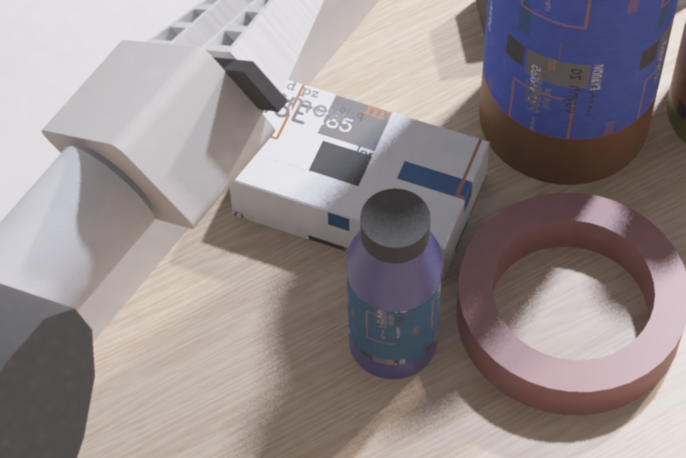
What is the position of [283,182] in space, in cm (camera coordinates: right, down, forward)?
(-2.9, -2.2, 85.1)

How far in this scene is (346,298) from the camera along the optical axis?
2.800 ft

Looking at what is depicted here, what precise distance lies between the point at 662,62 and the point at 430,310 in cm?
17.1

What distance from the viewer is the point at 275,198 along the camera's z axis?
0.85 metres

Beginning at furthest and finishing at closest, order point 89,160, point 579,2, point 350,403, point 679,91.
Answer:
point 679,91 → point 350,403 → point 579,2 → point 89,160

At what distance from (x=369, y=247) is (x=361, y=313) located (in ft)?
0.16

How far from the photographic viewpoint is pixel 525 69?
2.697 ft

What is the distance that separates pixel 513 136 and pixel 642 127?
64 mm

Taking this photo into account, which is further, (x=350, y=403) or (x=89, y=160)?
(x=350, y=403)

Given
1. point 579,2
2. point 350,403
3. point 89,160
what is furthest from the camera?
point 350,403

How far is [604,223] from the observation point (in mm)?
846

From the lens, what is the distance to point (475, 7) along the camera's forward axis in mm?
949

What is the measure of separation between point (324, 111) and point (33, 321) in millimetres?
494

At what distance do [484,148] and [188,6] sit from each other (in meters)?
0.19

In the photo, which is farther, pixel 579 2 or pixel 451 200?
pixel 451 200

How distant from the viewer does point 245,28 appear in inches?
24.47

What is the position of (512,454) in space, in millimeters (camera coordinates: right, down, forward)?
(78, 103, 808)

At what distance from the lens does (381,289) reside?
2.506 ft

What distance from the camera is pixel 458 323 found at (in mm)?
841

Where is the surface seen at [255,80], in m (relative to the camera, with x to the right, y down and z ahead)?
(-0.030, -0.051, 0.604)

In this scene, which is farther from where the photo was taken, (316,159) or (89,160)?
(316,159)

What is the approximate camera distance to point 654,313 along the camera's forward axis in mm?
819

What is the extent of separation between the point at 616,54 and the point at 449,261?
13.3 centimetres
